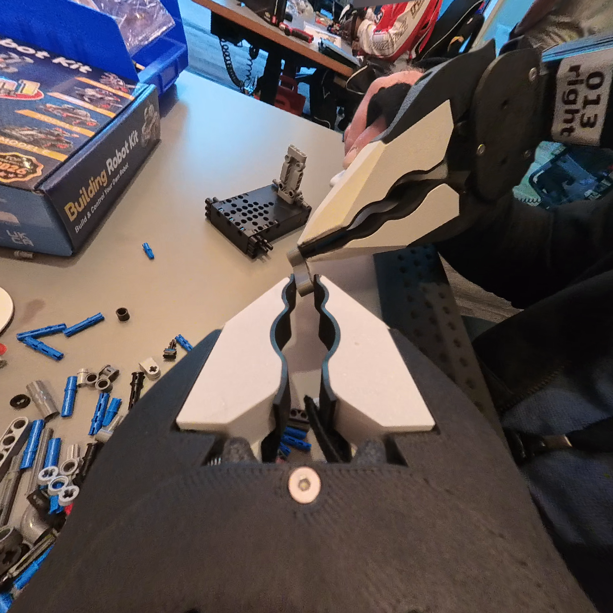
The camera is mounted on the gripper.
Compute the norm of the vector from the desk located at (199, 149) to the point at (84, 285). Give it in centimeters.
Around 25.2 centimeters
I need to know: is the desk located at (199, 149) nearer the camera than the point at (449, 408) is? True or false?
False
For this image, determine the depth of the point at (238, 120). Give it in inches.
Around 17.2 inches
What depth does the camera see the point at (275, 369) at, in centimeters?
Around 7.9 centimeters
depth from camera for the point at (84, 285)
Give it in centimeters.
Around 20.0 centimeters
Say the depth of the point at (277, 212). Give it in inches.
Around 11.4 inches
